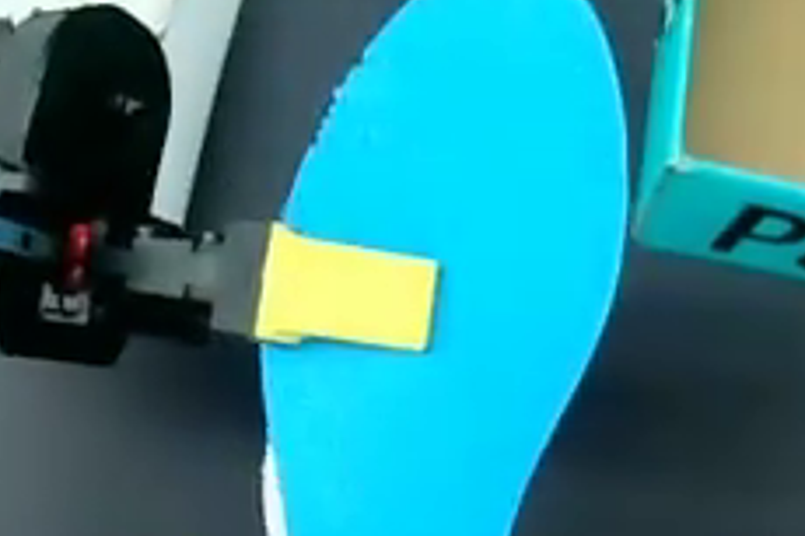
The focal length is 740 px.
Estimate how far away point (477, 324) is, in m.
0.179
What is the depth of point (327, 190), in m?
0.190
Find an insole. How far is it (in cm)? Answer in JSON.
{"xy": [467, 148], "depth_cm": 18.5}
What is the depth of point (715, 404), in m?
0.491
